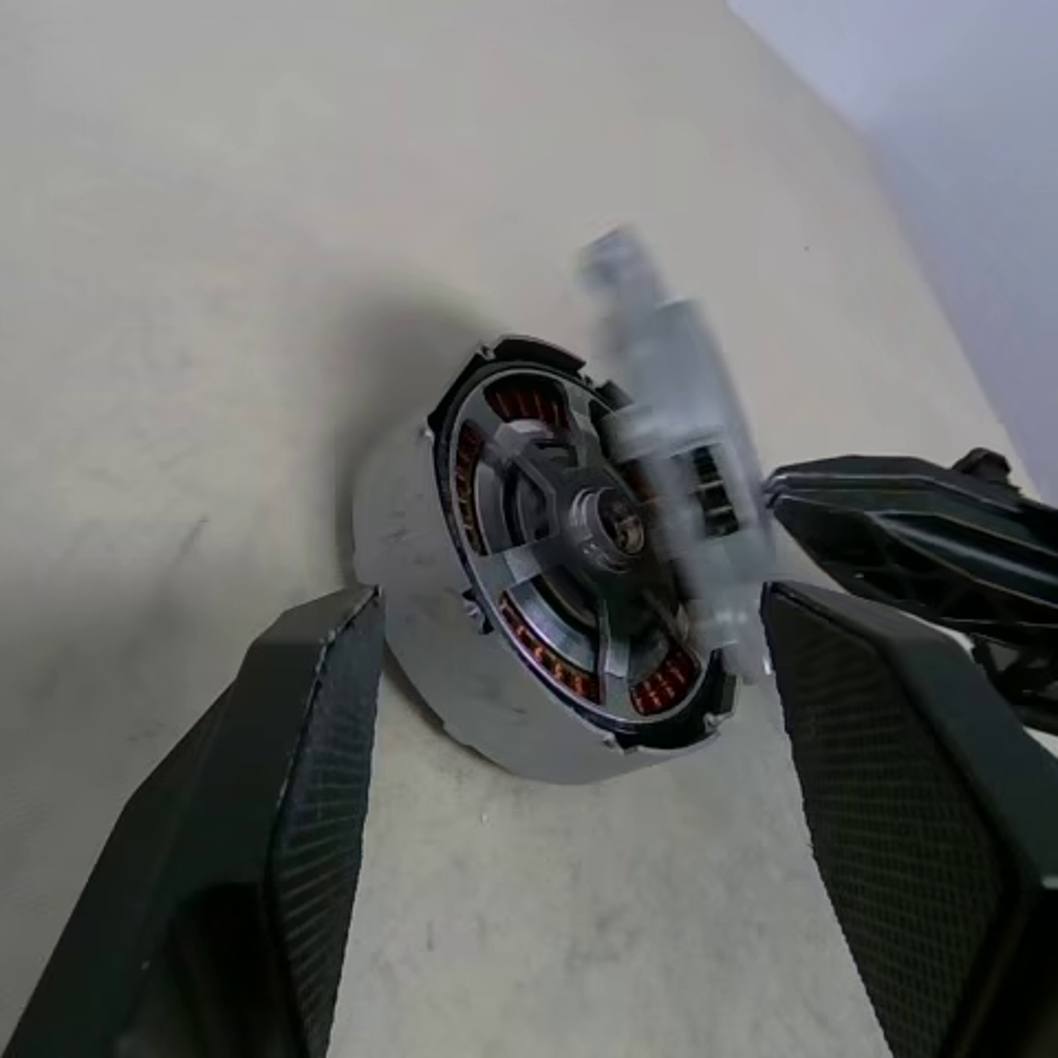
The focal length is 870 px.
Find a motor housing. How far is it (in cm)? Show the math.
Position in the image: (426, 644)
Opposite edges: (451, 384), (606, 779)
Span in the image = √((606 − 451)² + (779 − 384)²) = 424 px
Physical span ≈ 7.6 cm
Depth = focal length × physical span / span in the image = 870 × 7.6 / 424 = 15.6 cm
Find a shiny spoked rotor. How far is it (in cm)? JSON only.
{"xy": [549, 591], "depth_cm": 15.1}
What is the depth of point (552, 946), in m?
0.15
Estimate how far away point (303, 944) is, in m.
0.07
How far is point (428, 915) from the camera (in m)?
0.14
